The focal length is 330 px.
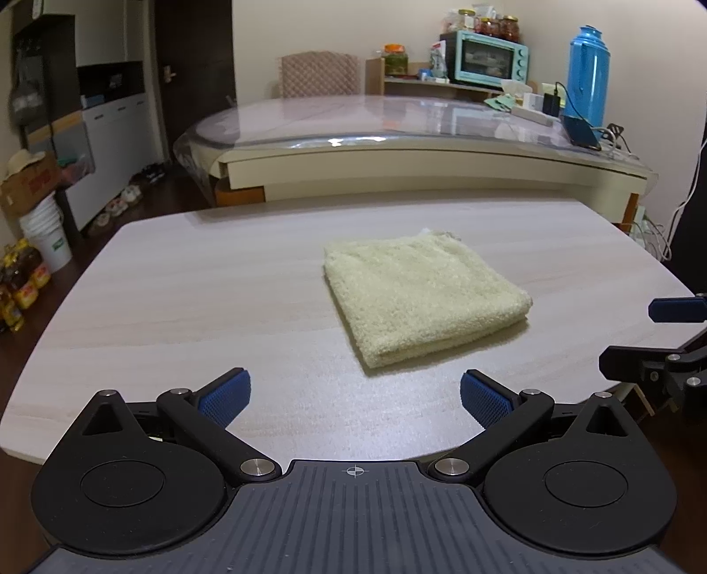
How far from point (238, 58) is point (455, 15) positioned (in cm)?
120.3

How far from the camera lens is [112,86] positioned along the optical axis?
196.8cm

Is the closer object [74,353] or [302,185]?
[74,353]

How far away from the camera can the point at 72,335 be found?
0.769 ft

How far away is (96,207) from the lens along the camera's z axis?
6.002ft

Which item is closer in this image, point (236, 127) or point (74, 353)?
point (74, 353)

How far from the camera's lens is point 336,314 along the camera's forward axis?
269 mm

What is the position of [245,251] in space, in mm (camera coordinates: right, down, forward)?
(-120, -44, 349)

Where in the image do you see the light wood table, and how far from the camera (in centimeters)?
(199, 300), 28.1 centimeters

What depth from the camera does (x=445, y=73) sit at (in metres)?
1.42

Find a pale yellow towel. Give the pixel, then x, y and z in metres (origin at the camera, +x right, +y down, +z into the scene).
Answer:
[420, 296], at (0.051, 0.003, 0.257)

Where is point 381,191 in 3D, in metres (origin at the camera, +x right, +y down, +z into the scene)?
(0.040, -0.152, 0.490)

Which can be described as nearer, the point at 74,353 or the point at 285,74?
the point at 74,353

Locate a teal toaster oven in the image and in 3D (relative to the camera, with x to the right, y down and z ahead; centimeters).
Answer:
(486, 59), at (69.6, -123.2, 134.2)

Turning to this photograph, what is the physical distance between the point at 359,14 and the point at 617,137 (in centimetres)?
146.7

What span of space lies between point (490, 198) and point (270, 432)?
0.47 m

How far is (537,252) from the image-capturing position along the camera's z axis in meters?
0.35

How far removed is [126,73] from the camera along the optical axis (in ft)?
6.76

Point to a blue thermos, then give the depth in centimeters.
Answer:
[590,75], 57.0 centimeters

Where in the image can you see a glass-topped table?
(420, 128)

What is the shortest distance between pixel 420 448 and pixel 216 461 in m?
0.14

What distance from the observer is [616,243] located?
38.7 centimetres
